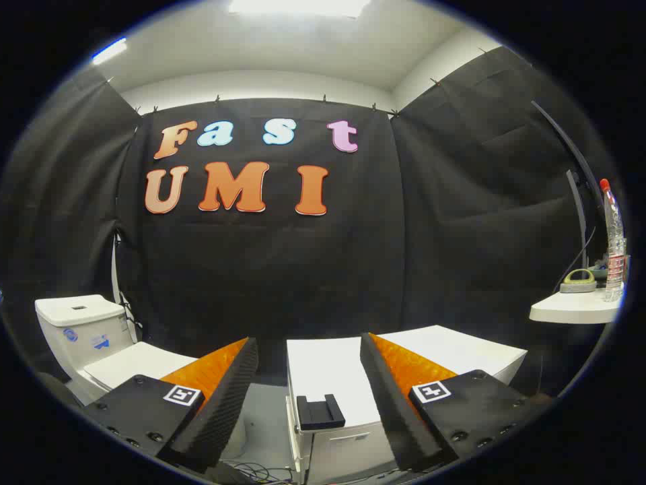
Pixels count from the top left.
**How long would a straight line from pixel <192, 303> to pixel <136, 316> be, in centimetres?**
62.8 centimetres

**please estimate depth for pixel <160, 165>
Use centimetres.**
104.0 centimetres

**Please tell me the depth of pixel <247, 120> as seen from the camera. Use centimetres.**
113.3 centimetres

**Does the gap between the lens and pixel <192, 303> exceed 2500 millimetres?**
no

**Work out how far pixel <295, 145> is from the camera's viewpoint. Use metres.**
1.162 metres

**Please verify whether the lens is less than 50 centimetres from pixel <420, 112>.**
no

